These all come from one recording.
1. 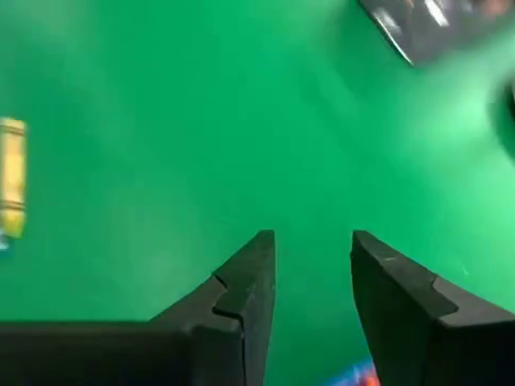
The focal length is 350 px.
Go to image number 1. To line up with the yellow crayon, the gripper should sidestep left.
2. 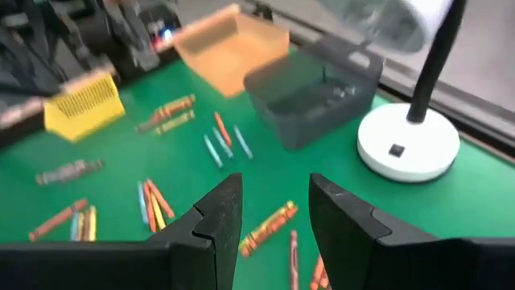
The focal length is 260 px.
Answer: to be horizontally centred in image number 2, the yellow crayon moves right.
